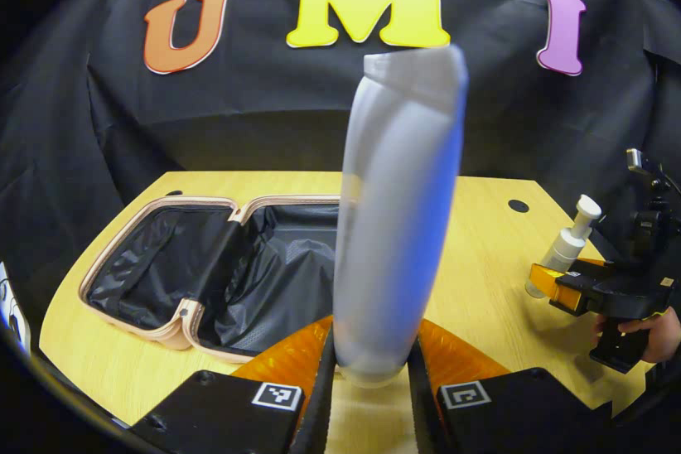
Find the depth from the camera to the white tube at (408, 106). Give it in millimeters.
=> About 63 millimeters.
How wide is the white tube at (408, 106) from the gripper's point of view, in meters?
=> 0.033 meters or so.
